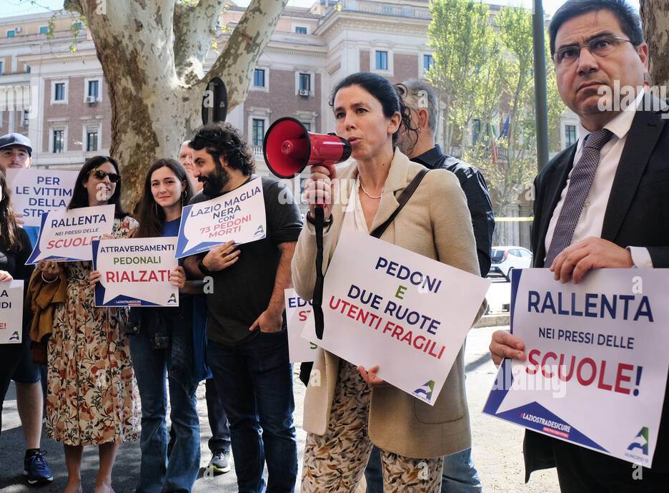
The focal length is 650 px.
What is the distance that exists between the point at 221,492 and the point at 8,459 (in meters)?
2.05

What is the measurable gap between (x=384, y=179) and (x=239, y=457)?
1961 millimetres

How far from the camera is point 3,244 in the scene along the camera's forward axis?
450 cm

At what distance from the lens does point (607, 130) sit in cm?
203

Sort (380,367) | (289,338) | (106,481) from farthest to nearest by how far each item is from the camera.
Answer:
(106,481) → (289,338) → (380,367)

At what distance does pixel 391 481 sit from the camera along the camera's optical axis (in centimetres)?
249

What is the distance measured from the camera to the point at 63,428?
4.27 m

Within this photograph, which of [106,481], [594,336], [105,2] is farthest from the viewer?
[105,2]

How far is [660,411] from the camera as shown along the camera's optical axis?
5.62 feet

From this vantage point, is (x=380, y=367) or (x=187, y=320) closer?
(x=380, y=367)

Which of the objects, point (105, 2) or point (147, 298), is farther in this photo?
point (105, 2)

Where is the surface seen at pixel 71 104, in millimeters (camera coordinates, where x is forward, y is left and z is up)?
(51303, 20997, 11285)

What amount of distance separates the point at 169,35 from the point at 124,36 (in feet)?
2.44

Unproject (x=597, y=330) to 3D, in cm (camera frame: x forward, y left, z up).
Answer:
(187, -74, -24)

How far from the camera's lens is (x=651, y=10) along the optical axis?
315 cm

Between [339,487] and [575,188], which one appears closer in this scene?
[575,188]

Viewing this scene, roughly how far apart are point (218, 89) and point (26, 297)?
2.84 m

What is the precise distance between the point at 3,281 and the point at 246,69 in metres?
5.84

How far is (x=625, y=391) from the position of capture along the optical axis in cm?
179

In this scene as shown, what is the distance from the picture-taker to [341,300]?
2.61 m

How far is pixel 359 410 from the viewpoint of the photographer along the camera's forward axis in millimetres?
2637

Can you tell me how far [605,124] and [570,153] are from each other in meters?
0.19

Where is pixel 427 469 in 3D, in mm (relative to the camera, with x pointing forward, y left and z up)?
(2469, -343, -827)
